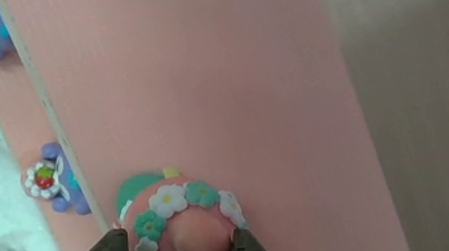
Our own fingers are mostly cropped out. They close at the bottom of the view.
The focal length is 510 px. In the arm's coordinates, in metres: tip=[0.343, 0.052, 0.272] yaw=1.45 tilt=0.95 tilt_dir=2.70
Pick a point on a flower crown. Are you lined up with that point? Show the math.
Flower crown: at (190, 241)
Spot straight below the gripper: (177, 238)
Offset right in the image ≈ 0.004 m
Offset up in the image ≈ -0.001 m
Image right, in the arm's axes = (cos(yaw), sin(yaw)) = (cos(1.45), sin(1.45)) = (0.121, 0.993)
Image up, in the arm's axes = (-sin(yaw), cos(yaw)) = (-0.993, 0.121)
Move = offset right × image right + offset up × image up = 0.004 × (0.121, 0.993) + (-0.001) × (-0.993, 0.121) = (0.001, 0.004) m
Target = tip + move = (0.343, 0.052) + (0.001, 0.004) = (0.344, 0.056) m
Distance to move = √(0.001² + 0.004²) = 0.004 m
Lined up (within 0.02 m)? 0.004 < 0.02, so yes
